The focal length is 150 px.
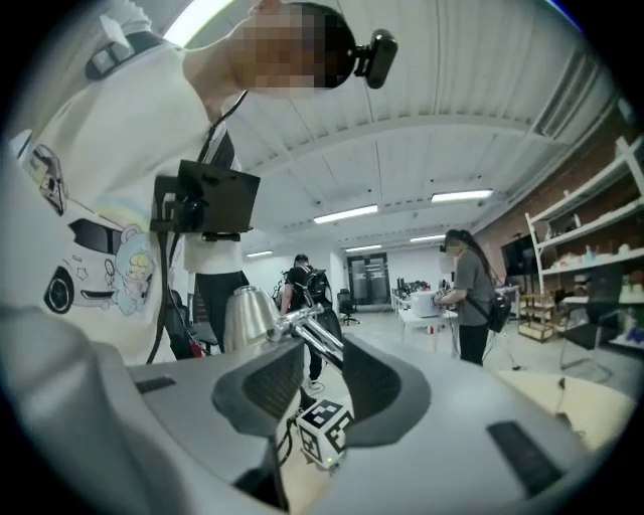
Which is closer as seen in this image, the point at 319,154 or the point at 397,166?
the point at 319,154

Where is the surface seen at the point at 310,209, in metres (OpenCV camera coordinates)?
(-0.303, -1.111, 3.222)

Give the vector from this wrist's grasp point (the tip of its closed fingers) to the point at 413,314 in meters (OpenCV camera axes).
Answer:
(1.097, 0.613, 1.537)

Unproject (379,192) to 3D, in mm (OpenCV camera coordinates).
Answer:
(1057, -1285, 2637)

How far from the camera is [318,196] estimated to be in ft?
9.034

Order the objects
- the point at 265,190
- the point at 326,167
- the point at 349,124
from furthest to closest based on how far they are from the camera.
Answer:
the point at 265,190 > the point at 326,167 > the point at 349,124

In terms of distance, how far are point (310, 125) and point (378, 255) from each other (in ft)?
16.009

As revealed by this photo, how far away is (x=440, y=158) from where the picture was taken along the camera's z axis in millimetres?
1646

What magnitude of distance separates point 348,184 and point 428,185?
1507 millimetres

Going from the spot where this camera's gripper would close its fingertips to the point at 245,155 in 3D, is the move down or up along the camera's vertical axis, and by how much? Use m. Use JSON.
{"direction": "up", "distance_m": 1.448}

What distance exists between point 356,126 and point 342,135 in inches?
7.86

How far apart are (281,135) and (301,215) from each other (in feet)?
6.810

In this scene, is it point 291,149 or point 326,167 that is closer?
point 291,149

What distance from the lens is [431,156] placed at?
165.3 cm

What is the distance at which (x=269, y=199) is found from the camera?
274.2 centimetres

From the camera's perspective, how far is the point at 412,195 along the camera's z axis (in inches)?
105.20

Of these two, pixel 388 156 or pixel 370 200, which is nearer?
pixel 388 156

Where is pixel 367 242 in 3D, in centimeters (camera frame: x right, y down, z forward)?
(145.0, -57.3, 489.8)

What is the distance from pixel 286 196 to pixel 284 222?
1.169 m

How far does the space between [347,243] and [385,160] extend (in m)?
3.398

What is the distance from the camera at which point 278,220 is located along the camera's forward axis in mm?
3680

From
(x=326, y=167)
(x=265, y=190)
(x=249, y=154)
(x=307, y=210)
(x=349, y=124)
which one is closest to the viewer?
(x=349, y=124)

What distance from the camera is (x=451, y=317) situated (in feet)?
3.963

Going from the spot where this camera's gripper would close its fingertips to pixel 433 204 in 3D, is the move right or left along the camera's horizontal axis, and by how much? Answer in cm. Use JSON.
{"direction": "right", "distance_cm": 232.6}

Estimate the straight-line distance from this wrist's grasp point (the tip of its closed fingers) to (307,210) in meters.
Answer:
3.387

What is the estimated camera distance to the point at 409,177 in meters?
2.158

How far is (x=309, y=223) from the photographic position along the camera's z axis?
378.3cm
